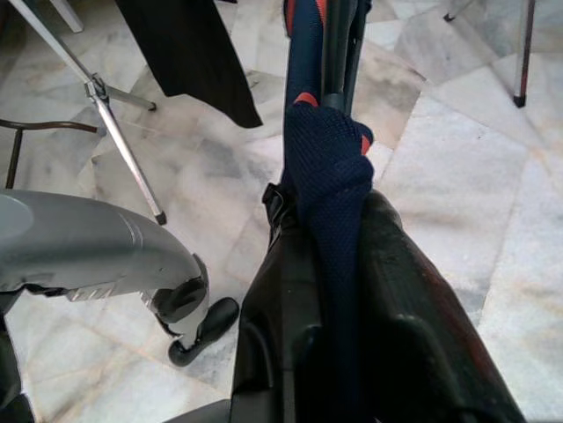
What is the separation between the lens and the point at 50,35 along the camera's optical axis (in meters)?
0.690

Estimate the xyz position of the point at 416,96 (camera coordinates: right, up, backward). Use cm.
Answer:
(38.4, 32.4, -102.0)

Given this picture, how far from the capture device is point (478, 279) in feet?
2.577

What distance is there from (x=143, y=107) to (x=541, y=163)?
111.3 centimetres

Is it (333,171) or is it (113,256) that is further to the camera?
(113,256)

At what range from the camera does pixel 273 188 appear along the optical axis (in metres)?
0.098

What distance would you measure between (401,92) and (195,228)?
2.308 feet

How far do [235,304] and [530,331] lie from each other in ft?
2.051

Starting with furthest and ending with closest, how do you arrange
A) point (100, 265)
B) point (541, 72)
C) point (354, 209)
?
point (541, 72) → point (100, 265) → point (354, 209)

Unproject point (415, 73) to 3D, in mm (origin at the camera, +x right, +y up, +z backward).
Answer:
(395, 404, -1055)

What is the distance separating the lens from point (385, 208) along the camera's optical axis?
7.1cm

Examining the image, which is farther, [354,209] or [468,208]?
[468,208]

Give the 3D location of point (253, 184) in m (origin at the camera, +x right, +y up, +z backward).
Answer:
(-0.081, 0.065, -0.959)

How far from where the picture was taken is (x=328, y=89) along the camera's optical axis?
8.7 cm

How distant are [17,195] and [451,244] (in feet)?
2.710

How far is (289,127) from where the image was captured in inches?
2.96

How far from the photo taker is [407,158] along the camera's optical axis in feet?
3.086

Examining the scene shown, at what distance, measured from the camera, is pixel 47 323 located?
89.2cm

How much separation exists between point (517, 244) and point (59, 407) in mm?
1112

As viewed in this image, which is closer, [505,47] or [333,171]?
[333,171]

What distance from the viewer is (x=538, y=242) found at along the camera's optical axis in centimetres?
80.1

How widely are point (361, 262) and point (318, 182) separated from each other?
0.017 metres

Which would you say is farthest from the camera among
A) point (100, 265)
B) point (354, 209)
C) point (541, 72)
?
point (541, 72)
